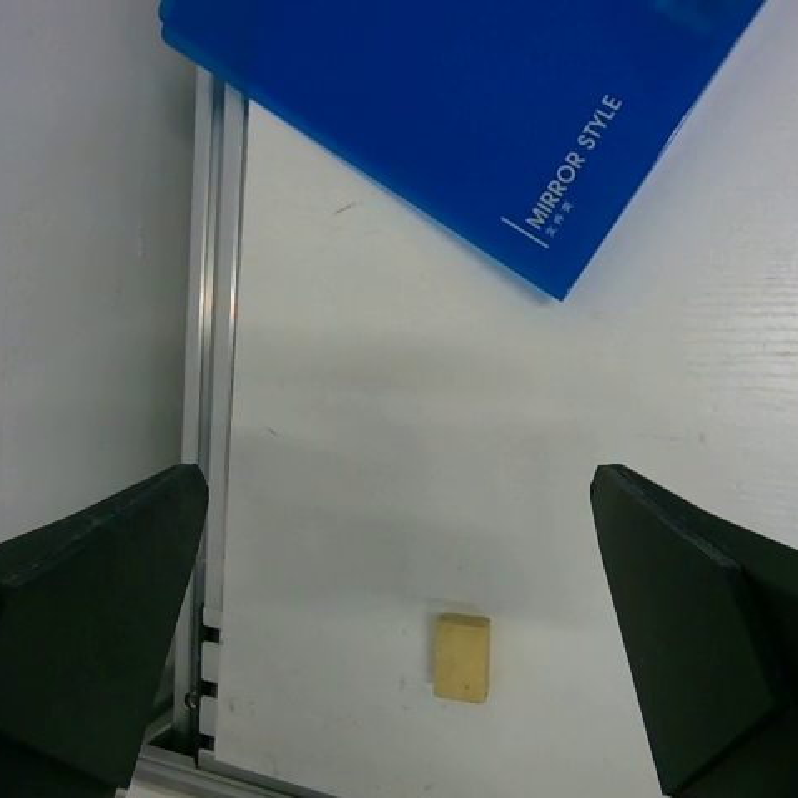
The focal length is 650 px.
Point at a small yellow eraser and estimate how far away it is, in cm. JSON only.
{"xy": [463, 635], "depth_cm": 26.4}
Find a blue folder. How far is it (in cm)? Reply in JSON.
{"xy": [519, 117], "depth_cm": 24.3}
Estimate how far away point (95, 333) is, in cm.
35.7
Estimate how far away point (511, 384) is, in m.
0.264
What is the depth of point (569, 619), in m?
0.262
